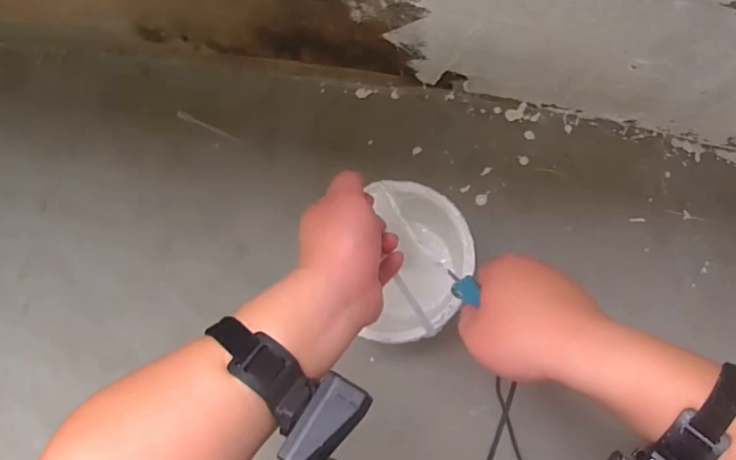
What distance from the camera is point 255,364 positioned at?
11.94 inches

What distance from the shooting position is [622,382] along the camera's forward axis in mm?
263

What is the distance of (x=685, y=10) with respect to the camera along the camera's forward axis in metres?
0.35

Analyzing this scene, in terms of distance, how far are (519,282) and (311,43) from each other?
44.0 cm

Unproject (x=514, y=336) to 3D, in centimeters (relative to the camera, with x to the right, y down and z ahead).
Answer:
(8.9, 6.7, 30.7)

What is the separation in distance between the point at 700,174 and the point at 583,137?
0.18 m

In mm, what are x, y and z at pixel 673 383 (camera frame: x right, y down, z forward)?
(170, 95, 250)

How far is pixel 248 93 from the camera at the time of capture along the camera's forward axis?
29.37 inches

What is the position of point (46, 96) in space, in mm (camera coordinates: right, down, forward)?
(-640, -226, 837)

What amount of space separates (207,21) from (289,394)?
0.49 m

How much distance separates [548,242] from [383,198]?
256mm

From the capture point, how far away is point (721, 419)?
8.68 inches

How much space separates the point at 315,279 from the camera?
0.34 meters

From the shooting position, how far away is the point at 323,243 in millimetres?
359

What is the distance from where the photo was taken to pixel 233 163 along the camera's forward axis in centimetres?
74.2

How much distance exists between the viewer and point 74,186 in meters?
0.79
